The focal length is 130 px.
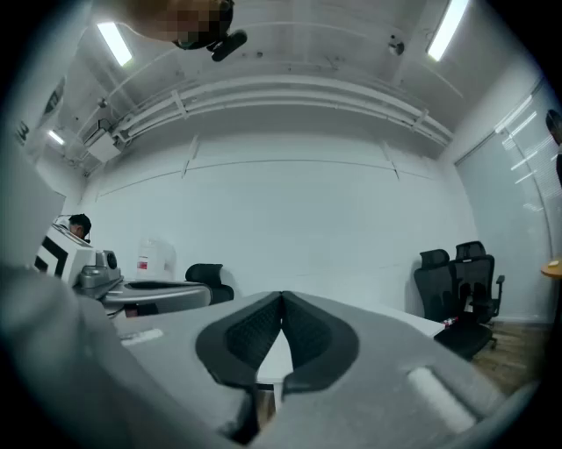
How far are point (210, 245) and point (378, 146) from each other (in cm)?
230.9

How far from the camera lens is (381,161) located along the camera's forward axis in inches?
51.64

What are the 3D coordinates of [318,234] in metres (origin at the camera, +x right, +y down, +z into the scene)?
(0.295, 0.092, 1.054)

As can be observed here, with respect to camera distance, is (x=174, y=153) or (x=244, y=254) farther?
(x=174, y=153)

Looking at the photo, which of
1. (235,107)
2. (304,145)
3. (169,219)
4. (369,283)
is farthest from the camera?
(235,107)

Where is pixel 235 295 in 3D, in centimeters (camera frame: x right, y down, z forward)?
(-35.5, 55.8, 90.7)

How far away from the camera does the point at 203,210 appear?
3.687ft

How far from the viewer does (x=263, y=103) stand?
4.471ft

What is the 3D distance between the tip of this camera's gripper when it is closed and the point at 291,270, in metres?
0.918

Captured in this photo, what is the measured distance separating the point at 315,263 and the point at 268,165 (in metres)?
1.031

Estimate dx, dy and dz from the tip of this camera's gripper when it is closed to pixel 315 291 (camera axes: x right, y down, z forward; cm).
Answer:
(26.0, 46.4, 81.1)

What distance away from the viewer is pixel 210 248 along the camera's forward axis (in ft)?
3.339

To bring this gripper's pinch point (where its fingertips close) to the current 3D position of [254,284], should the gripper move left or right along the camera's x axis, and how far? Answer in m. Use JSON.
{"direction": "left", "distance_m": 0.205}

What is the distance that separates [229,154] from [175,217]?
2.899 feet

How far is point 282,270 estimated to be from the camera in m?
0.969

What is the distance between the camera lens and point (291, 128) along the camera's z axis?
4.757 feet

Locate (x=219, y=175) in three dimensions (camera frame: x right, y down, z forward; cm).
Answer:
(-65.0, -49.1, 124.3)

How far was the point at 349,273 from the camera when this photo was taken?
0.954m

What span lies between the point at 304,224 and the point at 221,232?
2.295 feet

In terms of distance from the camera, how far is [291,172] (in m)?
1.244

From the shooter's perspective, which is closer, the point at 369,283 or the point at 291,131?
the point at 369,283

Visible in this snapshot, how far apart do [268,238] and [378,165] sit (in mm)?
1505

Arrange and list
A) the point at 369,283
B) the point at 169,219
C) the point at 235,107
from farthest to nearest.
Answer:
1. the point at 235,107
2. the point at 169,219
3. the point at 369,283

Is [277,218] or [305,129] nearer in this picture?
[277,218]

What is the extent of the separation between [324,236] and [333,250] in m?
0.134

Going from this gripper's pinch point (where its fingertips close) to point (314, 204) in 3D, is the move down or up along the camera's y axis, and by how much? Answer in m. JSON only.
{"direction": "up", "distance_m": 0.217}

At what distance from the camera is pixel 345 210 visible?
1118mm
